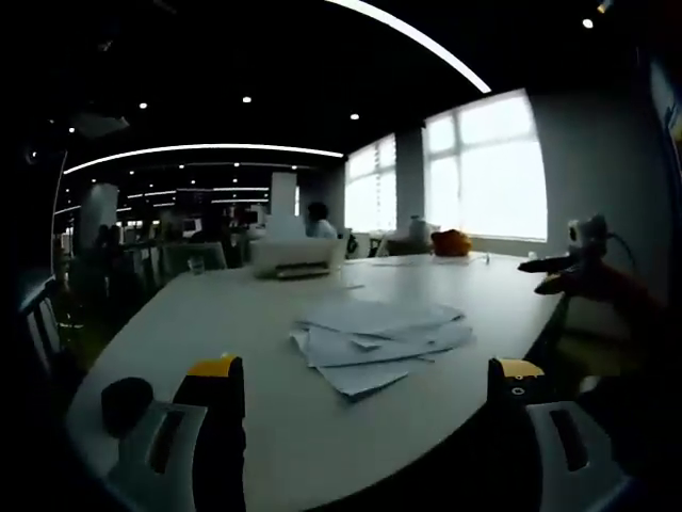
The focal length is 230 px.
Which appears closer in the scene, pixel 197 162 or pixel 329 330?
pixel 329 330

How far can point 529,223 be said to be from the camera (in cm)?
188.7

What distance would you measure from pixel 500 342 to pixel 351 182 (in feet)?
16.45

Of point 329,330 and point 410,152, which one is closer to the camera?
point 329,330

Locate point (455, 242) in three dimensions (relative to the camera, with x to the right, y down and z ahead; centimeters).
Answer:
(73.0, -10.9, 165.3)

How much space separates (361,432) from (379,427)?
2.0cm

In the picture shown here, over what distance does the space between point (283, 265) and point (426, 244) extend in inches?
80.07

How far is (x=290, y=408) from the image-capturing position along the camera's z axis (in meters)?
0.20

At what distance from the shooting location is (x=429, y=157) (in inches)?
118.00

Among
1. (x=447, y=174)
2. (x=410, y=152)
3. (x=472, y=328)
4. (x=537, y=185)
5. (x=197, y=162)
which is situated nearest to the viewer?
(x=472, y=328)

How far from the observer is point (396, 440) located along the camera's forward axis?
0.520 feet

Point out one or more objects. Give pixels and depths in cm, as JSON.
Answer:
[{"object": "smooth white oval table", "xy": [234, 320], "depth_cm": 42.1}, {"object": "orange bag", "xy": [451, 242], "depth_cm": 166.3}]

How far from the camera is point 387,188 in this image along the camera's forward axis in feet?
12.83

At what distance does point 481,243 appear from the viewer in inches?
95.37

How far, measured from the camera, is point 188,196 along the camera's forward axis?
2.37 meters

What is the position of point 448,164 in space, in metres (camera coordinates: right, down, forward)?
(1.178, -1.259, 2.744)

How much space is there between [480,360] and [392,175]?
3.84 m

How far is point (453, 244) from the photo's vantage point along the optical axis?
5.440 feet
